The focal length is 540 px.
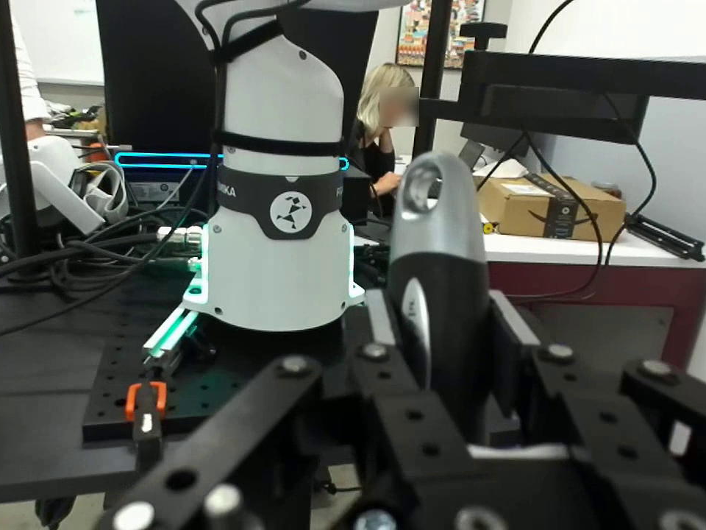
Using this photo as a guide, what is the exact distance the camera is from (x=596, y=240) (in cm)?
165.7

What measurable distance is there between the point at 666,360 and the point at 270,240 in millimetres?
1677

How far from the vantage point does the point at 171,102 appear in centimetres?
81.4

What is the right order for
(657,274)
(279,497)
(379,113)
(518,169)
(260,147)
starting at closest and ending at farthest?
(279,497) < (260,147) < (657,274) < (518,169) < (379,113)

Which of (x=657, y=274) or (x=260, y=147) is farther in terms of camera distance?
(x=657, y=274)

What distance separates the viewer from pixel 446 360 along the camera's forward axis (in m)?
0.147

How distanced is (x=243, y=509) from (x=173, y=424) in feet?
1.125

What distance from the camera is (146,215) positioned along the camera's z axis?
73.5 cm

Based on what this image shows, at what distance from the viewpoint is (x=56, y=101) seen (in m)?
2.825

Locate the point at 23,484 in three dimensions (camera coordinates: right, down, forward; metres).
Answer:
(-0.213, 0.142, 0.339)

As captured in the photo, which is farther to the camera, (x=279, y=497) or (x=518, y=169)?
(x=518, y=169)

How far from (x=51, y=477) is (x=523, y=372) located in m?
0.344

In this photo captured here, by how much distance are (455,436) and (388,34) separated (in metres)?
3.129

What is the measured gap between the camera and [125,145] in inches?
32.36

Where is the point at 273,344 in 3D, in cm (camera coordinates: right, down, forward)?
(-7.7, 7.6, 51.2)

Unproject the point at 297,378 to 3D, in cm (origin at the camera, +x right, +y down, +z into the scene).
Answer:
(-1.2, 2.4, 11.3)

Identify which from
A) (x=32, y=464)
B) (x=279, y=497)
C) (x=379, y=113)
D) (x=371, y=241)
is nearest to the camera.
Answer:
(x=279, y=497)

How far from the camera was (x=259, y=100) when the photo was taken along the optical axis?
0.449 meters

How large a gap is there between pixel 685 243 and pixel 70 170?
1.581 metres

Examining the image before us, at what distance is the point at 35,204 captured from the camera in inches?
24.22

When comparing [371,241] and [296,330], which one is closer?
[296,330]

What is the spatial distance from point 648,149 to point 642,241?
32.2 cm

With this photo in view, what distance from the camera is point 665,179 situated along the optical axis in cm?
173.3
